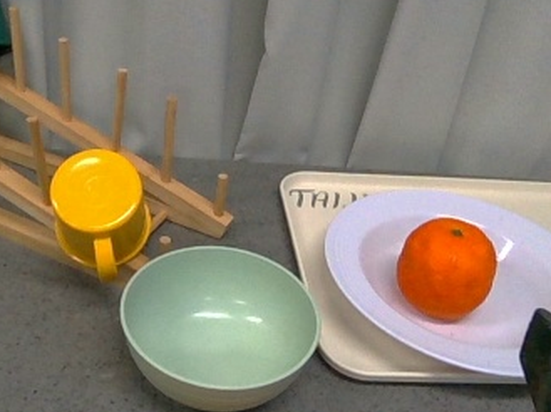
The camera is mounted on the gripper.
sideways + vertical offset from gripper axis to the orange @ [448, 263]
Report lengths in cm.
19.4 cm right, then 22.1 cm down
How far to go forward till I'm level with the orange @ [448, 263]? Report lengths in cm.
33.3 cm
